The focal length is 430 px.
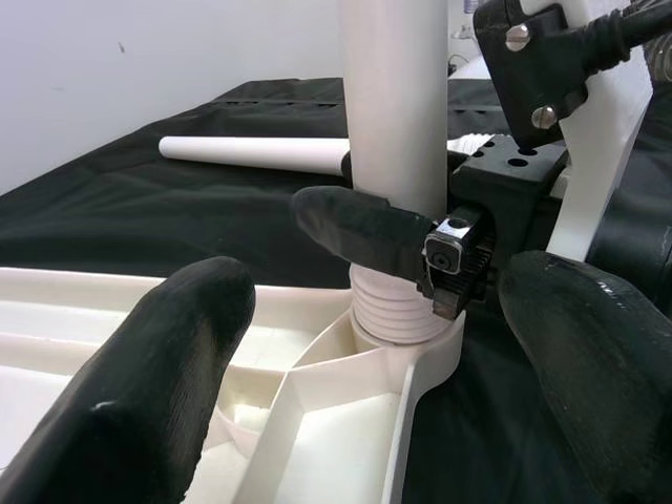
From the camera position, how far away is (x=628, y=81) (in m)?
0.096

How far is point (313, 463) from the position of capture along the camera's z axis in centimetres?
15.7

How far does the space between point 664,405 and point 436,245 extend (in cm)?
7.0

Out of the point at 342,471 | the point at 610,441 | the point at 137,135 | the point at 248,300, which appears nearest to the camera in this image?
the point at 610,441

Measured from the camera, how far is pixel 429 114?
0.128 meters

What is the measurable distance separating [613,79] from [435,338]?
0.108 m

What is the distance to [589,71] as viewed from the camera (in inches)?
3.62

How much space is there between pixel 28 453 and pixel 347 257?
0.102 metres

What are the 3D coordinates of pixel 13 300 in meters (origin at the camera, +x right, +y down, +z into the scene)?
(-0.208, 0.034, 0.264)

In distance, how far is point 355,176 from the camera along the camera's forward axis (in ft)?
0.475

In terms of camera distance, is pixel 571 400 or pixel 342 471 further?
pixel 342 471

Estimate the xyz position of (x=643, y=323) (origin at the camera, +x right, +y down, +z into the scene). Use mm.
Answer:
(47, 12, 63)

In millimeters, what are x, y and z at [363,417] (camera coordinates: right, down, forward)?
(10, 68, 166)

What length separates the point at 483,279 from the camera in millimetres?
132

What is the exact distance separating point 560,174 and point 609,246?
3.1 cm

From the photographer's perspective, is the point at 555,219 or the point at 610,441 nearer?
the point at 610,441

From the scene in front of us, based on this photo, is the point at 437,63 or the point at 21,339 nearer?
the point at 437,63

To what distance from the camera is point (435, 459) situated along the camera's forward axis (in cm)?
15.3

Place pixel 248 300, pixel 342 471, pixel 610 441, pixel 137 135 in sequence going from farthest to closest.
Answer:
pixel 137 135 > pixel 342 471 > pixel 248 300 > pixel 610 441

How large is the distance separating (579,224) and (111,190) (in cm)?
39.6

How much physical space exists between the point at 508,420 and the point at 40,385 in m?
0.212

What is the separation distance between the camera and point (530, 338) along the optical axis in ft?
0.278

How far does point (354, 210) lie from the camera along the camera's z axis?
0.443ft
